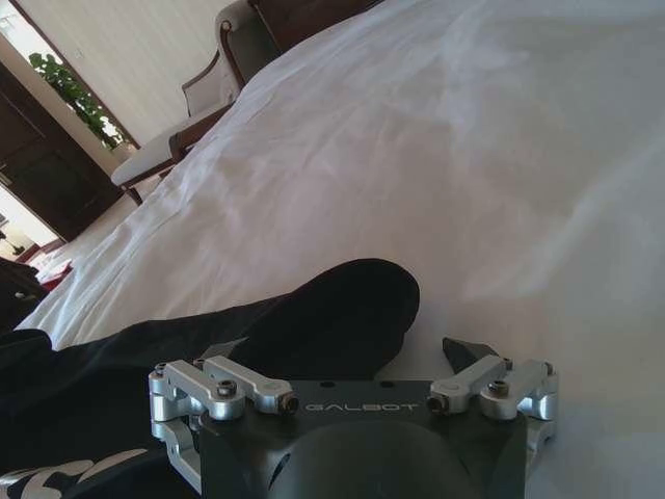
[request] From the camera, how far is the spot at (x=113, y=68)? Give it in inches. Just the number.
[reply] 146.4
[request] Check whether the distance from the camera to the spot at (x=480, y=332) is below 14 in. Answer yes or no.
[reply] yes
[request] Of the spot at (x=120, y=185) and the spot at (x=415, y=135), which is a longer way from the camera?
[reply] spot at (x=120, y=185)
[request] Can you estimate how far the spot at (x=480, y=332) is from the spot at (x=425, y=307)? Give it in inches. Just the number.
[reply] 1.6
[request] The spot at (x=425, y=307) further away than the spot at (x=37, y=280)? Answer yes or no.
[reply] no
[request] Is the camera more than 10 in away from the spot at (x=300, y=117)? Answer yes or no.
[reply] yes
